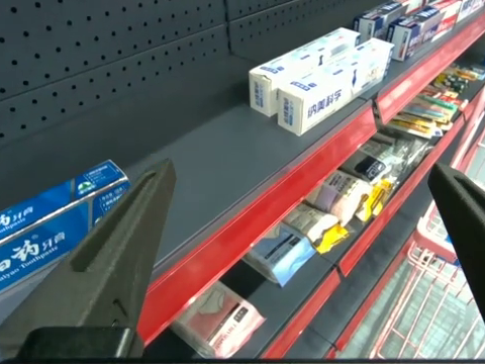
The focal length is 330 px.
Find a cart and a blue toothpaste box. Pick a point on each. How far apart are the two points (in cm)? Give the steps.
Cart: pixel (433, 311), depth ≈ 118.2 cm
Blue toothpaste box: pixel (283, 251), depth ≈ 72.8 cm
Difference in the image plane ≈ 62.5 cm
Depth difference = 118.2 − 72.8 = 45.4 cm
Distance = √(difference in the image plane² + depth difference²) = √(62.5² + 45.4²) = 77.2 cm
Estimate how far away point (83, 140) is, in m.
0.419
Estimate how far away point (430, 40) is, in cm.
62.6
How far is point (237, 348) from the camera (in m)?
0.616
